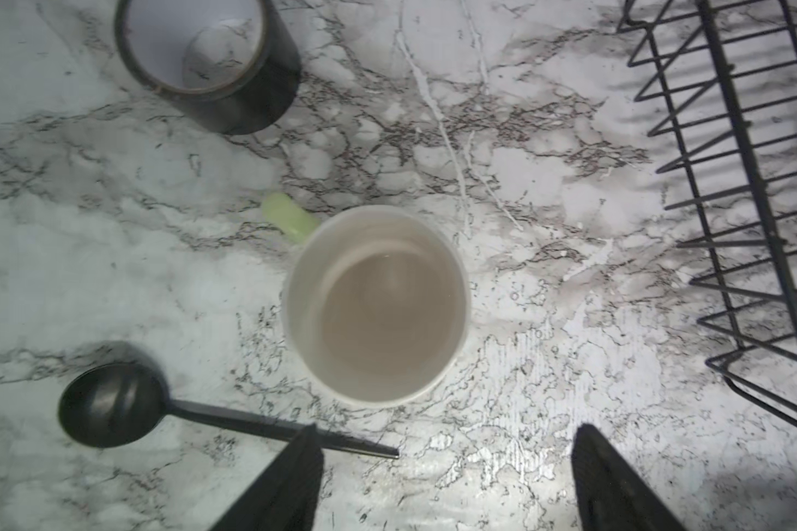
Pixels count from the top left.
how far r the fingers from the black tape roll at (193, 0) 30.3 centimetres, roughly.
Is the rack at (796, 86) on the gripper's right or left side? Right, as far as I can tell.
Determine if the black spoon is positioned left of the end effector. (yes/no) yes
depth of the rack About 29.8 centimetres from the camera.
How far forward until the jaws are level with the black spoon? That'd be 10.0 centimetres.
